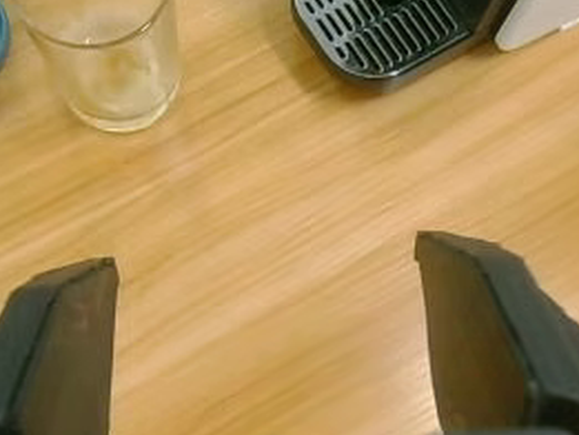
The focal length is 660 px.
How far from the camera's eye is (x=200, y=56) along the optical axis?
0.38m

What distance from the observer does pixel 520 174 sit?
37.4 cm

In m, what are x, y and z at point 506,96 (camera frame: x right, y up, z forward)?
(0.121, 0.066, 0.389)

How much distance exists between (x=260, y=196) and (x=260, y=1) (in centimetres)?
11.8

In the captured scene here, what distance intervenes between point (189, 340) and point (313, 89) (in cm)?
15.6

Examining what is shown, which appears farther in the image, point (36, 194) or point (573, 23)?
point (573, 23)

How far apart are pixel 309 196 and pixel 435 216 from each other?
0.07 m

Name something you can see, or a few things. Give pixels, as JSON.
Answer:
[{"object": "glass", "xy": [98, 18]}]

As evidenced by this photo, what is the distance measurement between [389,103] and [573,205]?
11.4cm

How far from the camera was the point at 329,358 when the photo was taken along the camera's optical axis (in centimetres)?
33.0

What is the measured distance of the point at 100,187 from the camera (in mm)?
351

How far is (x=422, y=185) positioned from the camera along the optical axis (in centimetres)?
36.7

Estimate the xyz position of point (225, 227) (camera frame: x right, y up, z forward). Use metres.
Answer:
(-0.034, -0.005, 0.349)

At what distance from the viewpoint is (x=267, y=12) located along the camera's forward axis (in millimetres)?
396

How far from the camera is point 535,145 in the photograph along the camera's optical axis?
380mm

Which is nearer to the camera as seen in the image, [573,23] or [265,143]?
[265,143]

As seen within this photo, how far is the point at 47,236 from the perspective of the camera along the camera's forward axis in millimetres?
339
